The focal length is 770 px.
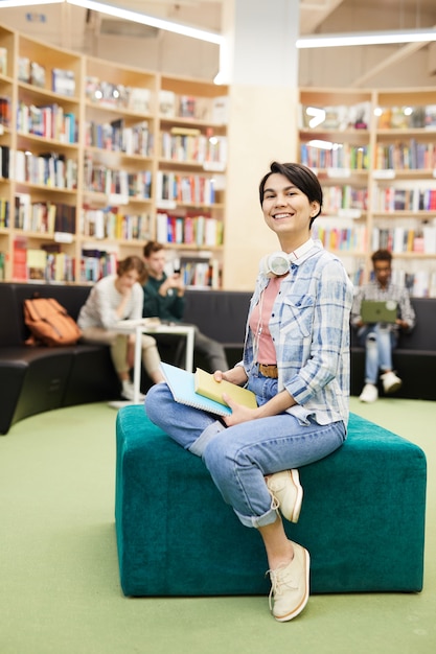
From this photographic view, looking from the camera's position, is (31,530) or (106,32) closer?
(31,530)

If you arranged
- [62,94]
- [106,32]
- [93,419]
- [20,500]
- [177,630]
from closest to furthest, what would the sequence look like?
[177,630], [20,500], [93,419], [62,94], [106,32]

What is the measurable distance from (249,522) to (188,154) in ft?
19.7

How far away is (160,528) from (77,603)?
29 cm

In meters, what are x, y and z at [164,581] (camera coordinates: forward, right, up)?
(2.12, -0.15, -0.70)

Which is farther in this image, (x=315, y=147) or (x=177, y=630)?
(x=315, y=147)

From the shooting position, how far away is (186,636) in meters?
1.86

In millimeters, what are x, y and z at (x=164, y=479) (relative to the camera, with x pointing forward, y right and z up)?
(2121, -147, -420)

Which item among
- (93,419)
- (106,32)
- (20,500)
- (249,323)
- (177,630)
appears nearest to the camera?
(177,630)

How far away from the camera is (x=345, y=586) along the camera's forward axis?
2174 mm

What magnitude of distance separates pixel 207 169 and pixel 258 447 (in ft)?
18.9

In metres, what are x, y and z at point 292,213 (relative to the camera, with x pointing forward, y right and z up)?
(2.22, 0.22, 0.33)

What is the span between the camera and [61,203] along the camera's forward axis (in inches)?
274

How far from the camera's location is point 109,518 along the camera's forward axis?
284 cm

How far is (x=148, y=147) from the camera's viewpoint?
7387mm

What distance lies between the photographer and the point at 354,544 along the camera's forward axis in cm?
217

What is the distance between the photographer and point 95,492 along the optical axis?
126 inches

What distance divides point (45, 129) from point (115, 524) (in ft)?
16.0

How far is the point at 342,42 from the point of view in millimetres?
7109

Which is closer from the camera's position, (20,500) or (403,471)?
(403,471)

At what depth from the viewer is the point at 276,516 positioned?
1.99m

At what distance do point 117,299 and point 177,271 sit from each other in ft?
2.47

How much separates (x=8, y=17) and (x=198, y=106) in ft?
15.8
